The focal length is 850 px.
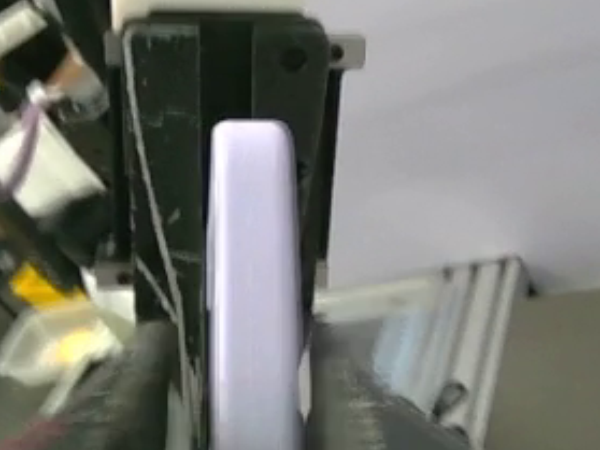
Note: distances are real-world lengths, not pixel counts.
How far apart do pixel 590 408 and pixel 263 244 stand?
590mm

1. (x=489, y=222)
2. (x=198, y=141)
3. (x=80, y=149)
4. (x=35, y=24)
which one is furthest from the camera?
(x=489, y=222)

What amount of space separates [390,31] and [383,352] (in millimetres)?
307

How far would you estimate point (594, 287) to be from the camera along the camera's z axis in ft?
2.489

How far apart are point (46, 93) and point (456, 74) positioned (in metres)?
0.411

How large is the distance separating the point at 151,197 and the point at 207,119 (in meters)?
0.029

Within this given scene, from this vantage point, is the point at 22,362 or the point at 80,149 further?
the point at 22,362

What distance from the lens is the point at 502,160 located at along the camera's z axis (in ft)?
2.558

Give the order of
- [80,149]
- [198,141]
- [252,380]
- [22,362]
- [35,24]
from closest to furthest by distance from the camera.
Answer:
[252,380], [198,141], [80,149], [35,24], [22,362]

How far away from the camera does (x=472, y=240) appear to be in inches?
33.50

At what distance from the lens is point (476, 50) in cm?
71.7

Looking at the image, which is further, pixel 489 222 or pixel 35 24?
pixel 489 222

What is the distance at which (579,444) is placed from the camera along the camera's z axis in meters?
0.637

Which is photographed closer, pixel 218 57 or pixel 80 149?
pixel 218 57

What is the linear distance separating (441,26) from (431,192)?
17.9 centimetres

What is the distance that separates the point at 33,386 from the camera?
278.7cm

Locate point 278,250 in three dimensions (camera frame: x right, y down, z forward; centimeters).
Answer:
(-0.4, 0.4, 13.3)

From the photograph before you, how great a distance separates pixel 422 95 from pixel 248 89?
0.533 meters

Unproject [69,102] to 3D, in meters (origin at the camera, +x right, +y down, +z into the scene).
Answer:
(-0.117, -0.062, 0.424)

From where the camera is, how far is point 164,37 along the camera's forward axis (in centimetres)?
23.6

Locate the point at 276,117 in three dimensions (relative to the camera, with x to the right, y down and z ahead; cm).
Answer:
(-0.7, -3.1, 24.4)

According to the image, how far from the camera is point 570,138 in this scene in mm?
741

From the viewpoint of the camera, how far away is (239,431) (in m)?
0.115
